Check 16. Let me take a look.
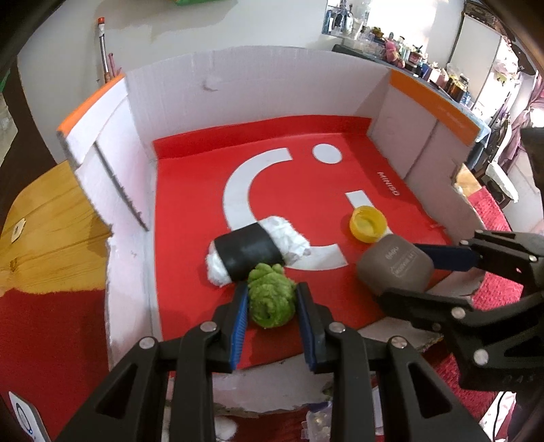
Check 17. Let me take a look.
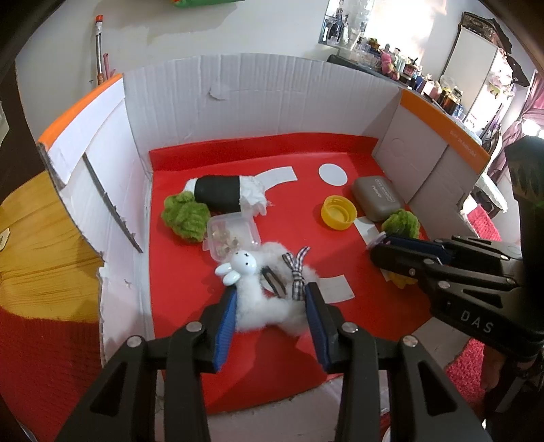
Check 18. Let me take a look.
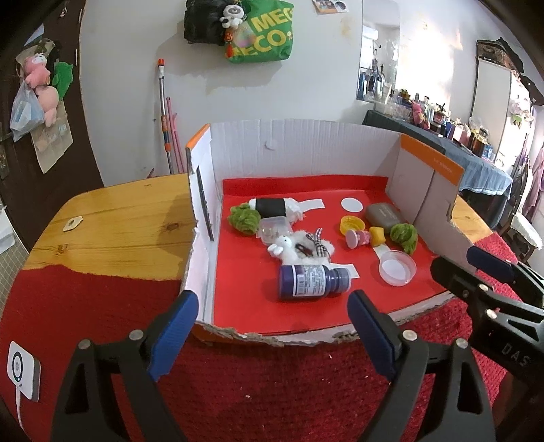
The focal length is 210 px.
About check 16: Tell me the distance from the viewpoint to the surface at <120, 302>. 8.7 centimetres.
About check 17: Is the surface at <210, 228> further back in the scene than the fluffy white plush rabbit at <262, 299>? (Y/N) Y.
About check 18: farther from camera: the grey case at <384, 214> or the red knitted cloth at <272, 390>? The grey case.
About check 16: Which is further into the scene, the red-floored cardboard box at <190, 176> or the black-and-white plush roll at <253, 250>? The red-floored cardboard box.
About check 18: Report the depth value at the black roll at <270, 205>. 23.0 centimetres.
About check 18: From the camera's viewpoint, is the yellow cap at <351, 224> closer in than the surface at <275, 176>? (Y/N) Y.
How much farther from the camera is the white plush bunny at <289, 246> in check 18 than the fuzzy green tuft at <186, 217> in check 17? 6.2 centimetres.
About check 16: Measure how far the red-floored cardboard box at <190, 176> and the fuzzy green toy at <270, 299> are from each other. 13.7 centimetres.
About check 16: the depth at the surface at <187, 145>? 18.2 centimetres.
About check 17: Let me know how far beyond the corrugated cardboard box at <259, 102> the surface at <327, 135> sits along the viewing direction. 4.7 centimetres.
